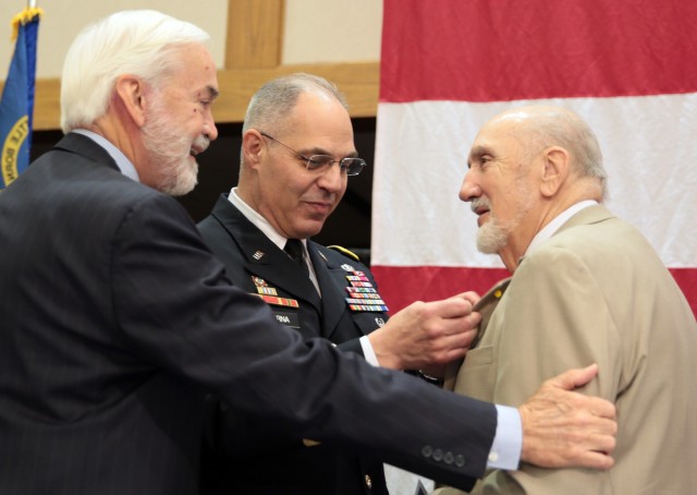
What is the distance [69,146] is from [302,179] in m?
0.76

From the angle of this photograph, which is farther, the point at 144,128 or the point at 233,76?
the point at 233,76

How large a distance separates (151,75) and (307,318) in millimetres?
724

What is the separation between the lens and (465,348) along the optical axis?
6.87ft

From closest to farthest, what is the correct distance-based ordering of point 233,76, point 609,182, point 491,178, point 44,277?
1. point 44,277
2. point 491,178
3. point 609,182
4. point 233,76

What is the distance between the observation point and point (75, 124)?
74.2 inches

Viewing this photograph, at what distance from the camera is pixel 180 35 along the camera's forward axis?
194 cm

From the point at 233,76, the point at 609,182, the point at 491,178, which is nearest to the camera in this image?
the point at 491,178

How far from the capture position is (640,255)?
1876 mm

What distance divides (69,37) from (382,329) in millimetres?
3409

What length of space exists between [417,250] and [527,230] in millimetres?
1445

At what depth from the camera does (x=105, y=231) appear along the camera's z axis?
1.60 m

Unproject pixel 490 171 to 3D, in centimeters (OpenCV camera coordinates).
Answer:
(32, -17, 219)

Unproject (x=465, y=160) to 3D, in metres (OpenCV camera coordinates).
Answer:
(0.43, -0.32, 3.59)

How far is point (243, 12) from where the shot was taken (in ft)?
15.0

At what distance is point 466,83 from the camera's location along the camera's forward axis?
3.65m

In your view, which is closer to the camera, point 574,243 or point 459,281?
point 574,243

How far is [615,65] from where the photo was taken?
3473mm

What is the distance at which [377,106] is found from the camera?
13.5ft

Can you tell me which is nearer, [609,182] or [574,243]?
[574,243]

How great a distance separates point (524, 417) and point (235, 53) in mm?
3153

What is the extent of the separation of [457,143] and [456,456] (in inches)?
81.0

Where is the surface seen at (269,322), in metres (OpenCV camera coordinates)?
(-0.14, 0.13, 1.70)
